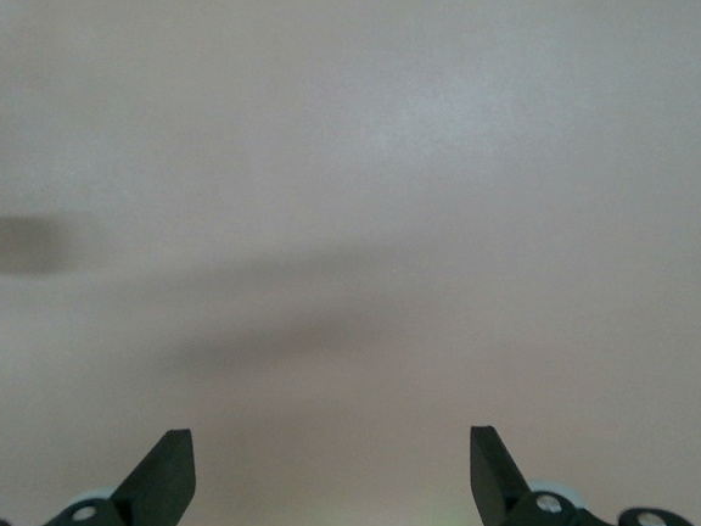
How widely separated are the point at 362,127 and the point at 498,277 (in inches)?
10.33

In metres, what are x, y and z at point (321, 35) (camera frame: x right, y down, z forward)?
(-0.035, -0.277, 0.573)

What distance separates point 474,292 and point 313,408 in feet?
0.90

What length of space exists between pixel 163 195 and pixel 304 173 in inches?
7.34

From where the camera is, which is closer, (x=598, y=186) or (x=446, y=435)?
(x=598, y=186)

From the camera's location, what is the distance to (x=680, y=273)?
0.60m

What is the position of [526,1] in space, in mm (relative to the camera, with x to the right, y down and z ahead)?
(211, -314, 556)

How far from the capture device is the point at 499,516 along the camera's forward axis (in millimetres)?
121

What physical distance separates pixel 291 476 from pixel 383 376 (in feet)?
0.67

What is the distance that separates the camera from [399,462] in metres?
0.67

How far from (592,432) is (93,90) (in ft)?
2.65

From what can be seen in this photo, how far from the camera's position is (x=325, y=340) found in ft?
2.11

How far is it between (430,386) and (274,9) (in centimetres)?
52.5

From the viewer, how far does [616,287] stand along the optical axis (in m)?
0.61

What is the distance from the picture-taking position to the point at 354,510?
0.69 meters

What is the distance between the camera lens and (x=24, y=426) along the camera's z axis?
2.243ft

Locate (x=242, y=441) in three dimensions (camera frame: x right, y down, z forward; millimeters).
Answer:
(-154, 255, 675)

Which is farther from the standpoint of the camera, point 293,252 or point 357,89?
point 293,252

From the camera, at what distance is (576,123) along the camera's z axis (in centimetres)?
57.8

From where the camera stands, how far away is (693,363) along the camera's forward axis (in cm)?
62.7

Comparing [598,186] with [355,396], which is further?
[355,396]
